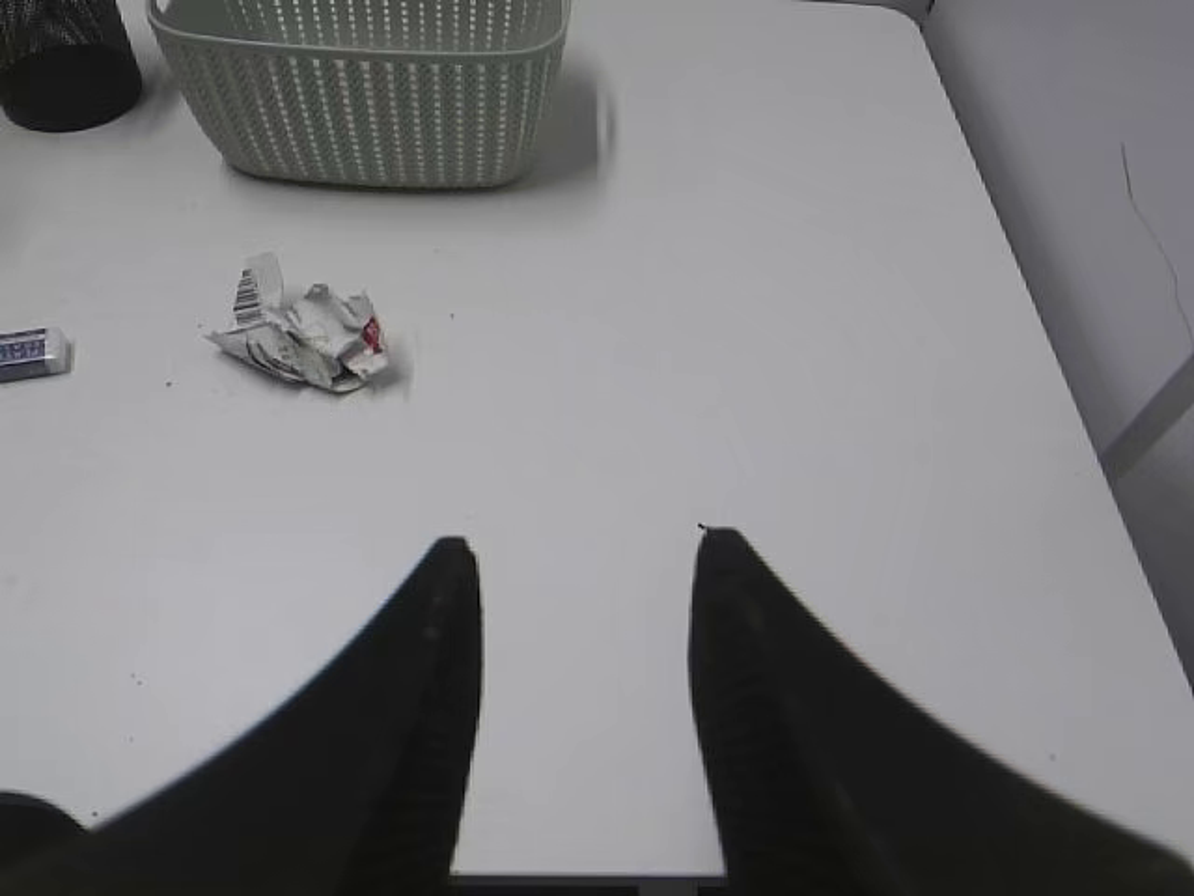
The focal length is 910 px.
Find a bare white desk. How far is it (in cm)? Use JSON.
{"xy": [747, 301], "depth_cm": 47.1}
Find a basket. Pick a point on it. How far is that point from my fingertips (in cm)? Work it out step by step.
Where the fingertips would meet: at (592, 605), depth ≈ 12.1 cm
Basket: at (364, 96), depth ≈ 44.8 cm
Forward = object depth − fingertip depth = 44.8 − 12.1 = 32.7 cm
Right of the fingertips ≈ -11.4 cm
Down from the fingertips ≈ -18.0 cm
Total distance = √(forward² + right² + down²) = √(32.7² + (-11.4)² + (-18.0)²) = 39.0 cm
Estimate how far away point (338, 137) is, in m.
0.469
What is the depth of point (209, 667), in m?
0.337
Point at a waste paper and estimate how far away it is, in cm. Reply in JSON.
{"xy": [301, 335], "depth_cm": 40.8}
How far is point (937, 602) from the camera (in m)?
0.374
